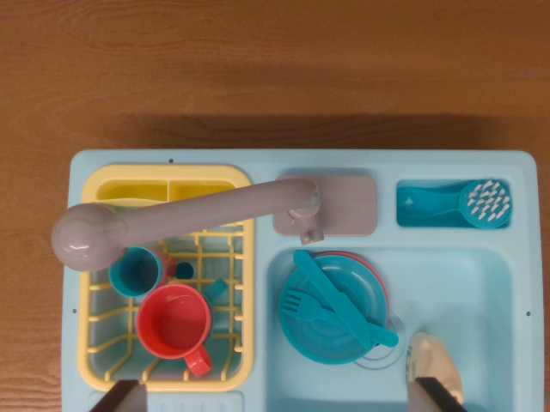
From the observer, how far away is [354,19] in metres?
0.547

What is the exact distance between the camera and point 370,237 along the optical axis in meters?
0.431

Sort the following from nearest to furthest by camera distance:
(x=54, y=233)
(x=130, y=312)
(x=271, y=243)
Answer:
(x=54, y=233)
(x=271, y=243)
(x=130, y=312)

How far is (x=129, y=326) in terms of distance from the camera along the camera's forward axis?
476 millimetres

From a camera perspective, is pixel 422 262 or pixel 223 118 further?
pixel 223 118

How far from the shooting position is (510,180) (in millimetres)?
431

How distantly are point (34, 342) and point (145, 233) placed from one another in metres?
0.354

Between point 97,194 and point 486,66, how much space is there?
1.313ft

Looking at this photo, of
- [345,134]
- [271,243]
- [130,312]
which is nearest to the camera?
[271,243]

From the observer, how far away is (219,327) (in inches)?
19.11

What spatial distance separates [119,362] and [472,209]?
0.319 m

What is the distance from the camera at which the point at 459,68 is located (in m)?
0.541

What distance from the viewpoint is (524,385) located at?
16.75 inches

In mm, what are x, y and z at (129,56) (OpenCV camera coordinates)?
(-156, -162, 551)

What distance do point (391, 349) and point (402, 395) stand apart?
1.67 inches

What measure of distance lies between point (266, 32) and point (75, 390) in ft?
1.258

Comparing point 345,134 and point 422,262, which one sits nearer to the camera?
point 422,262

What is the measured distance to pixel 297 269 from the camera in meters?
0.475

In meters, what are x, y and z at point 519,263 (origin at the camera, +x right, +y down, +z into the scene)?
(0.195, 0.042, 0.428)

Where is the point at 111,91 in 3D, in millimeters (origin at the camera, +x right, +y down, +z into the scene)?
(-174, -125, 548)

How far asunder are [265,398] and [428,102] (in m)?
0.330

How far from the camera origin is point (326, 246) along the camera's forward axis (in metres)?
0.435
